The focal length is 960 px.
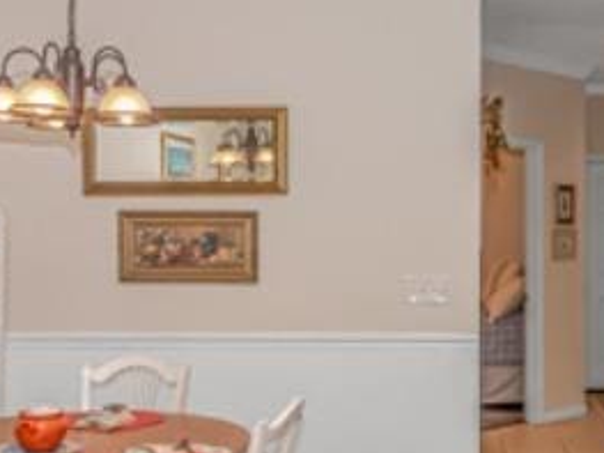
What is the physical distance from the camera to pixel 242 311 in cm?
436

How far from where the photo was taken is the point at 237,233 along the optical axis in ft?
14.3

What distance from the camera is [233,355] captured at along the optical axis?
435cm

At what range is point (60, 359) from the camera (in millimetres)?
4446

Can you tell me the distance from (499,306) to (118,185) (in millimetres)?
4050

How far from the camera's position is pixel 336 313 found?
430cm

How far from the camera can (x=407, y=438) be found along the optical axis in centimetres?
424

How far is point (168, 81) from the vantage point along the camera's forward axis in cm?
442

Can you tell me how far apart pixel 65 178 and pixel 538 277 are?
12.1 feet

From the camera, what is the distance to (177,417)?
3.42m

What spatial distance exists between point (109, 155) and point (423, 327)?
1.60 m

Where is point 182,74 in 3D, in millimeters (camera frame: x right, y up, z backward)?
(-520, 671, -4408)

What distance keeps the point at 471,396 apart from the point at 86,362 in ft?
5.67

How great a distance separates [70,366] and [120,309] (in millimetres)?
340

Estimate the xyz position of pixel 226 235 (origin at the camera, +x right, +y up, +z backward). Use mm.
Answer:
(-328, -43, -4359)

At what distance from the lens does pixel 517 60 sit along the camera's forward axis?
6.71 meters

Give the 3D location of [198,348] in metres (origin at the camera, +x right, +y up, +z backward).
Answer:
(-0.45, -0.54, -4.36)

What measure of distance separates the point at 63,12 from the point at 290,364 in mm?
1866
